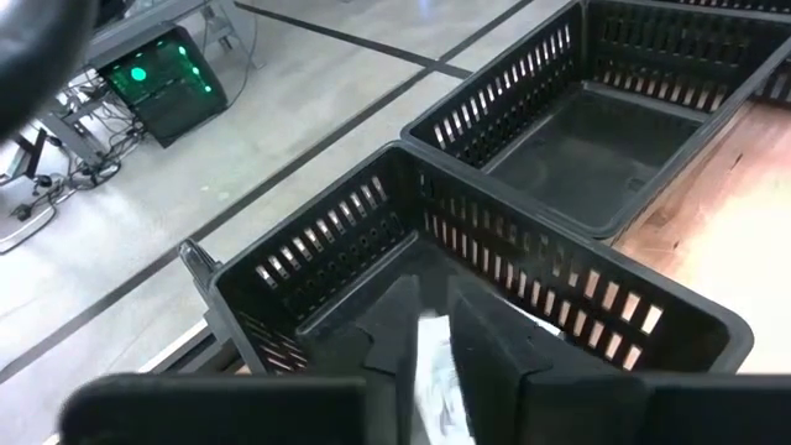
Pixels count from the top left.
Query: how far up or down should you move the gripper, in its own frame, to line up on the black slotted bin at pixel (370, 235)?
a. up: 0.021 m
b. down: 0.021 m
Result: b
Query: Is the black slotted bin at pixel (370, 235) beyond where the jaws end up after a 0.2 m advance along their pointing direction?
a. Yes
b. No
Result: b
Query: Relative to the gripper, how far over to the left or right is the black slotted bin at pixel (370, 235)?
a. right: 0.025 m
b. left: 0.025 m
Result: b
